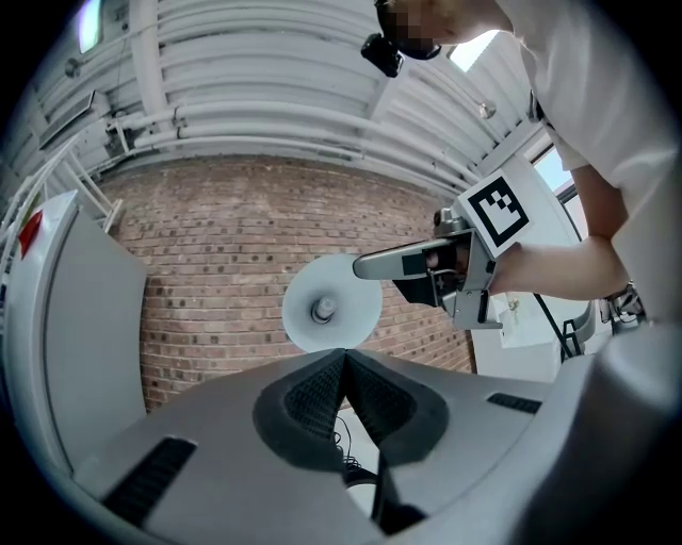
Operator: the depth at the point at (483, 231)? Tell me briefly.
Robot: Roughly 11.6 centimeters from the viewpoint.
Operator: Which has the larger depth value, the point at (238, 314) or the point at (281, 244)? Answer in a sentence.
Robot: The point at (281, 244) lies farther out.
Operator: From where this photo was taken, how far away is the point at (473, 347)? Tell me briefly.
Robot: 104.5 centimeters from the camera.
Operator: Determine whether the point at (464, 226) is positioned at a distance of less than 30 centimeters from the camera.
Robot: yes
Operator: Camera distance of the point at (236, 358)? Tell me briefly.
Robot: Depth: 61.1 centimeters.
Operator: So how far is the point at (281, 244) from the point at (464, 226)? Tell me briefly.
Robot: approx 88.8 centimeters
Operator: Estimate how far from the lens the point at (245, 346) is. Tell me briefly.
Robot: 64.5 centimeters, roughly.
